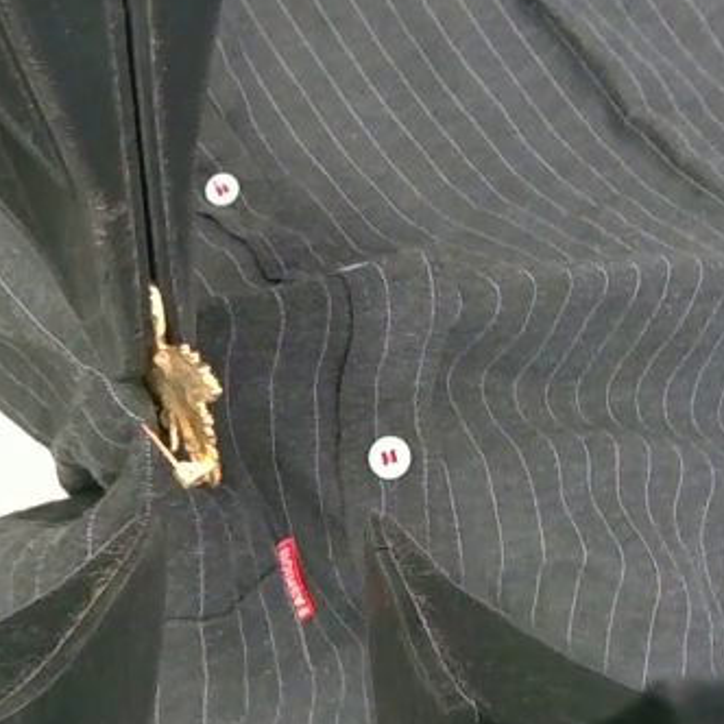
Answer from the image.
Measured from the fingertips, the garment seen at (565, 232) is 22 cm away.
